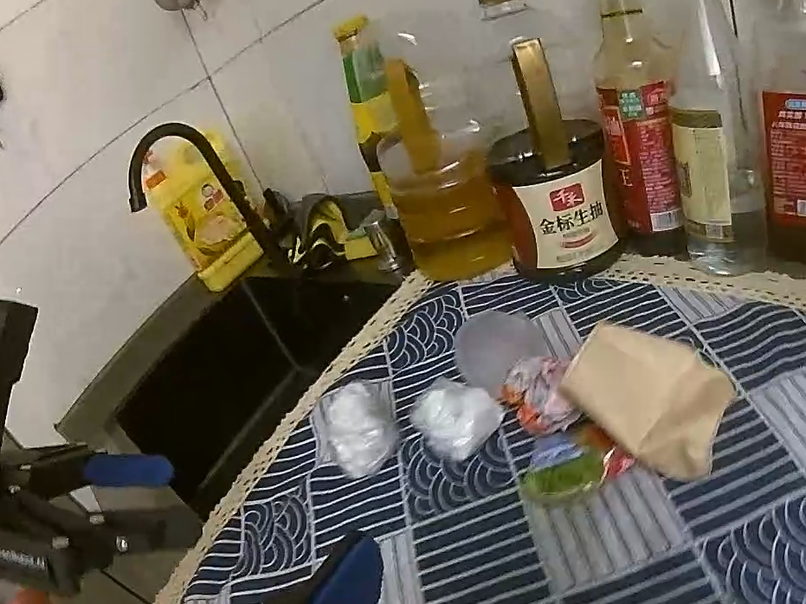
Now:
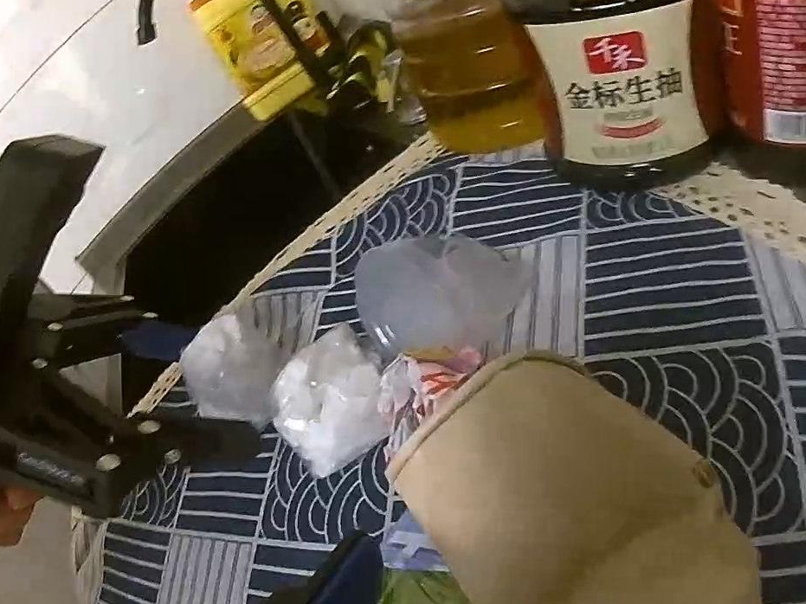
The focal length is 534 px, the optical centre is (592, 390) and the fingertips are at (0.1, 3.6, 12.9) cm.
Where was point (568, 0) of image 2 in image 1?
[538, 169]
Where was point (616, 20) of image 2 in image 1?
[568, 178]
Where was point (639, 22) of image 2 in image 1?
[579, 177]
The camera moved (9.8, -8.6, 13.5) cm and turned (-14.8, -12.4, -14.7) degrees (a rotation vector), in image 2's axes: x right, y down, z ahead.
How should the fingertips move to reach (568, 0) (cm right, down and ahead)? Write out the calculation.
Same point in image 1: (538, 169)
Lens distortion: noticeable, but triangulation still works here
Corrected for the turn = (538, 169) rotated by (14.8, 12.4, 14.7) degrees = (743, -12)
Parallax in x = 743 - 568 = 175 px
Pixels from centre = 743 - 592 = 151 px
Depth = (focal length * move right - pixels from centre * move ahead) / parallax = (534 * 9.8 - 151 * 13.5) / 175 = (5233.2 - 2038.5) / 175 = 3194.7 / 175 = 18.3 cm
Right of the camera ~ -1.0 cm
Down from the camera ~ -16.7 cm
Offset = (right, down, depth) - fingertips = (-1.0, -16.7, 18.3) - (0.1, 3.6, 12.9) = (-1.1, -20.3, 5.4) cm
If I closed now, would that point be between the fingertips? no
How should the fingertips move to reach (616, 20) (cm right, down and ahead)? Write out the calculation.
Same point in image 1: (568, 178)
Lens distortion: noticeable, but triangulation still works here
Corrected for the turn = (568, 178) rotated by (14.8, 12.4, 14.7) degrees = (775, 5)
Parallax in x = 775 - 616 = 159 px
Pixels from centre = 775 - 592 = 183 px
Depth = (focal length * move right - pixels from centre * move ahead) / parallax = (534 * 9.8 - 183 * 13.5) / 159 = (5233.2 - 2470.5) / 159 = 2762.7 / 159 = 17.4 cm
Right of the camera ~ 1.0 cm
Down from the camera ~ -14.7 cm
Offset = (right, down, depth) - fingertips = (1.0, -14.7, 17.4) - (0.1, 3.6, 12.9) = (0.9, -18.3, 4.5) cm
If I closed now, would that point be between the fingertips? no
